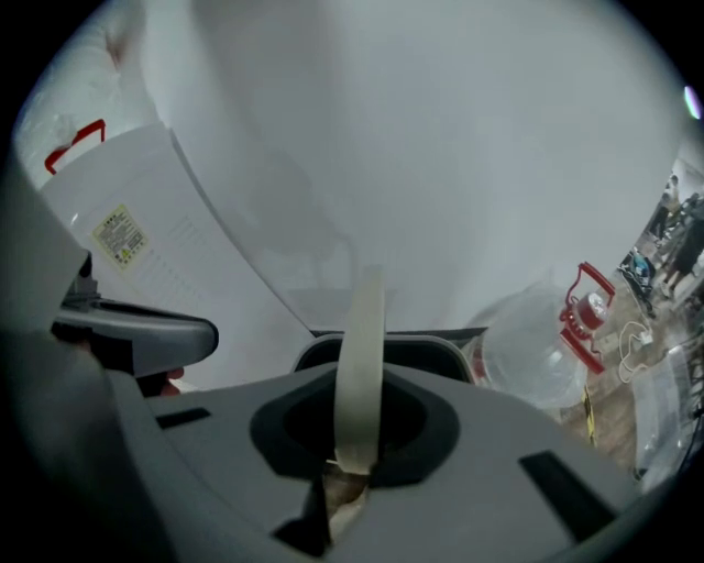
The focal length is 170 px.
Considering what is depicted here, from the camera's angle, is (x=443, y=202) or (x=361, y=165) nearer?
(x=361, y=165)

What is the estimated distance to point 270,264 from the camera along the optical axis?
1.221 feet

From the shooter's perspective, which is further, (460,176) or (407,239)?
(407,239)

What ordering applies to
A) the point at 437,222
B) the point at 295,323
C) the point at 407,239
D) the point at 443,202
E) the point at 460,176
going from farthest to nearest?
1. the point at 295,323
2. the point at 407,239
3. the point at 437,222
4. the point at 443,202
5. the point at 460,176

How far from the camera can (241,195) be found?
243mm

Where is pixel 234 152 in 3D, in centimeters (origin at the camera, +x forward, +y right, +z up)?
(18.8, -18.7, 20.4)

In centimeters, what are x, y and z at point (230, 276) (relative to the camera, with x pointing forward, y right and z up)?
(31.2, -26.8, 1.1)

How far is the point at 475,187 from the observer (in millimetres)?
198

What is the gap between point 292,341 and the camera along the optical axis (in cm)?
53.8

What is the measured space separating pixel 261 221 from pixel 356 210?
18.5cm

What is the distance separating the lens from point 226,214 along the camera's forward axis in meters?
0.27

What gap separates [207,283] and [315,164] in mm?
288

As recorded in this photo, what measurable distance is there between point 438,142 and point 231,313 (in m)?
0.48

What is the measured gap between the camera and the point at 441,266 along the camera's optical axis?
1.067 ft

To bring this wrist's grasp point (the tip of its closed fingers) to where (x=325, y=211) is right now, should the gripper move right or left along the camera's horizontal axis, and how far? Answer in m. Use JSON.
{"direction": "left", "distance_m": 0.041}

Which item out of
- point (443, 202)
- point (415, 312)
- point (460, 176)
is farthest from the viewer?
point (415, 312)

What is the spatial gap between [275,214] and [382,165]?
0.20 m

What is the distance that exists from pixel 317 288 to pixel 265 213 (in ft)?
0.73

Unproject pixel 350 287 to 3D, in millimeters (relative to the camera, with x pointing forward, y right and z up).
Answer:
(413, -8, -15)

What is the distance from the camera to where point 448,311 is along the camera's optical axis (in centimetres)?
45.8

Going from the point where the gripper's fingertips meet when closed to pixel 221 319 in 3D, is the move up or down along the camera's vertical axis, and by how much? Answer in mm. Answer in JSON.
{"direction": "down", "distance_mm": 25}

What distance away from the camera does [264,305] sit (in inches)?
16.40

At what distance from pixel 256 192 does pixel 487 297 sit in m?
0.59

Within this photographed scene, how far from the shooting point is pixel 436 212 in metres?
0.24

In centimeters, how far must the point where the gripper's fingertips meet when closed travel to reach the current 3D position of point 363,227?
22.8

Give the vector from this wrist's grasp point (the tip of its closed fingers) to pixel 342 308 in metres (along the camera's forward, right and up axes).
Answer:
(0.392, -0.027, -0.029)

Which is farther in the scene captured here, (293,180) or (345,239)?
(345,239)
